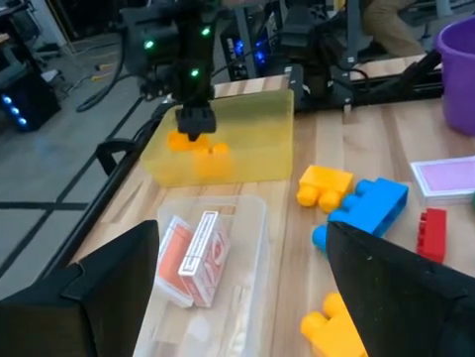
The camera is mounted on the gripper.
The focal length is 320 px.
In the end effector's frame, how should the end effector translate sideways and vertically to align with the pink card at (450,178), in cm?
Right 28 cm; down 8 cm.

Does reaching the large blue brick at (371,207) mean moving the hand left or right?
Right.

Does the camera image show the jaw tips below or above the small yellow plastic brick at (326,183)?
Below.

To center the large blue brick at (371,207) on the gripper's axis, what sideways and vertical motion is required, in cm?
Right 18 cm; down 11 cm.

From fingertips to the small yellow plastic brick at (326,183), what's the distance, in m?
About 0.36 m.

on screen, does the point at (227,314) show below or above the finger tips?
Below.

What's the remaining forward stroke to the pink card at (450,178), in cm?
About 28 cm.

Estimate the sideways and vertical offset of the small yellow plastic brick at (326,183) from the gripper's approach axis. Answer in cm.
Right 14 cm; down 10 cm.

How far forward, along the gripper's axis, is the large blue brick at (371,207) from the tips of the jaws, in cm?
About 26 cm.

